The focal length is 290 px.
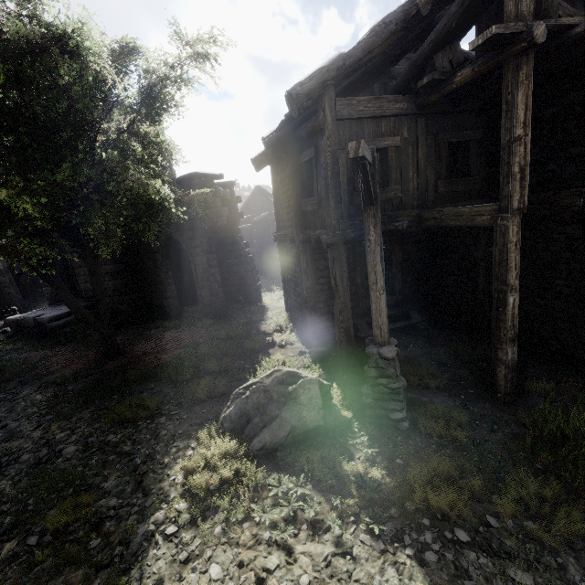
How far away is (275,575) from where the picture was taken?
3416mm

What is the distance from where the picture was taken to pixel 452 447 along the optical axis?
5.20 metres

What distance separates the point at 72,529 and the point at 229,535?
91.9 inches

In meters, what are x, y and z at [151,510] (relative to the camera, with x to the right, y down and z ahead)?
(-2.10, 3.25, 4.36)

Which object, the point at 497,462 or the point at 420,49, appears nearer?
the point at 497,462

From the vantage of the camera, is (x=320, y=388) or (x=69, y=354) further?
(x=69, y=354)

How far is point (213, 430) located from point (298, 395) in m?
1.84

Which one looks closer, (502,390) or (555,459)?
(555,459)

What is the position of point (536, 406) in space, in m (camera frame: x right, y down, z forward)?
(4.90, 2.29, 5.89)

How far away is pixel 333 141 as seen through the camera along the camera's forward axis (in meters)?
6.74

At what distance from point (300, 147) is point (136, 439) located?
845 centimetres

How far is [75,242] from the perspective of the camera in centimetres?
952

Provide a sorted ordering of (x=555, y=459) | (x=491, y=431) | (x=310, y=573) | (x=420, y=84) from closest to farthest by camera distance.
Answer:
(x=310, y=573) → (x=555, y=459) → (x=491, y=431) → (x=420, y=84)

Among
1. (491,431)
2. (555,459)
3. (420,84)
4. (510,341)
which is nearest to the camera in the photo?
(555,459)

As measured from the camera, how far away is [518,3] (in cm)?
470

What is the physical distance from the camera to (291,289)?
11.5m

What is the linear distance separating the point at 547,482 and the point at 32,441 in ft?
30.8

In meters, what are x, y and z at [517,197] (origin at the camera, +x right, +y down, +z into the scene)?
(4.10, -1.72, 5.32)

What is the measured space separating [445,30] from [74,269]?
58.8 ft

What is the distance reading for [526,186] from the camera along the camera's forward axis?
5266 millimetres

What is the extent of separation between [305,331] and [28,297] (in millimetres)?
31795

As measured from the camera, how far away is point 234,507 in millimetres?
4262

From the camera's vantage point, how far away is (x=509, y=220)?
5.46 m
